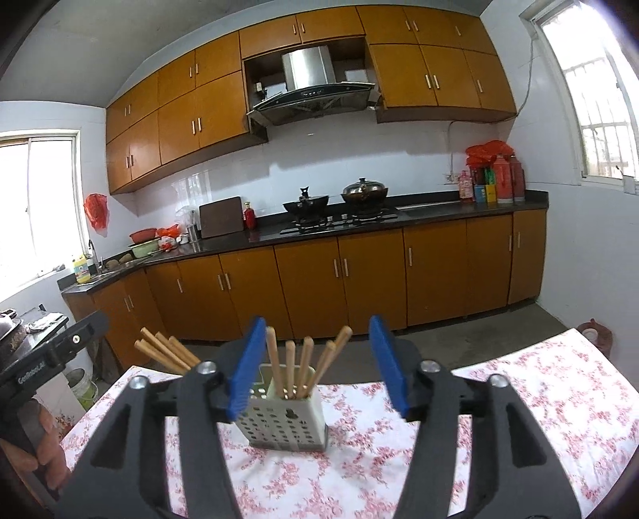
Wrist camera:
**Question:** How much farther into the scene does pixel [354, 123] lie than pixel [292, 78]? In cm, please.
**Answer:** 34 cm

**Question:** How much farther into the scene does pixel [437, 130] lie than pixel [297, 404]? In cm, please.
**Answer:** 135 cm

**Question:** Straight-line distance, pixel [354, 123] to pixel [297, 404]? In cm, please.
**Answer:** 191 cm

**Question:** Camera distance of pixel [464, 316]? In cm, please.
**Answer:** 144 cm

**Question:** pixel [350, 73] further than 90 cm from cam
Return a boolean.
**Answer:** True

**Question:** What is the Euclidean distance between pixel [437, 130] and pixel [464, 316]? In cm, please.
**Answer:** 144 cm

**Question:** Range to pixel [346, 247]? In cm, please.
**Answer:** 138 cm

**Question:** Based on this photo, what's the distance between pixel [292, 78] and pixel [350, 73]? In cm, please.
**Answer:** 54 cm

